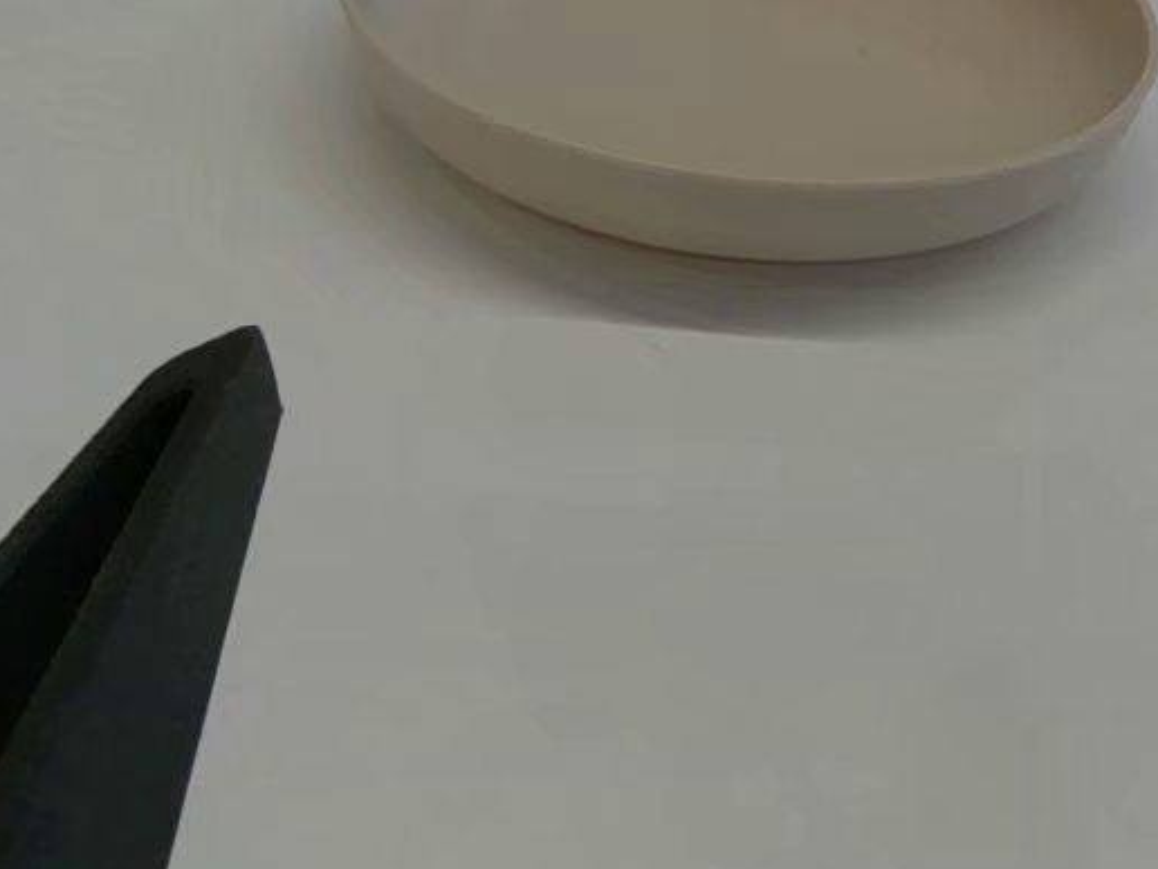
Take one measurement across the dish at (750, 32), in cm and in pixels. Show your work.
True span ≈ 20.4 cm
Edges: (347, 18), (1155, 72)
Apparent span = √((1155 - 347)² + (72 - 18)²) = 810 px
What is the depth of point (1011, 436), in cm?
30.0
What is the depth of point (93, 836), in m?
0.08
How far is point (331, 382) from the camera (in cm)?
29.3
